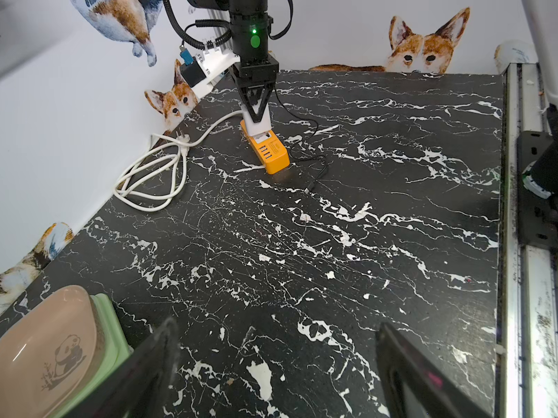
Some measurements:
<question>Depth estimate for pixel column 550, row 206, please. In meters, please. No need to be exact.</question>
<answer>~0.31 m</answer>
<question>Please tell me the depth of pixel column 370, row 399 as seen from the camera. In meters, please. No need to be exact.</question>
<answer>~0.25 m</answer>
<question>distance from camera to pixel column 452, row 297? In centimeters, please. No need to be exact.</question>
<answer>~29 cm</answer>
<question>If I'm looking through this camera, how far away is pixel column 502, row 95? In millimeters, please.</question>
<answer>~443 mm</answer>
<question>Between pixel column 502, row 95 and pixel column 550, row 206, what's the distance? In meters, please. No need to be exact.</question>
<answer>~0.25 m</answer>
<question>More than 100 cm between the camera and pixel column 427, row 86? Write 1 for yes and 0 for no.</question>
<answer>0</answer>
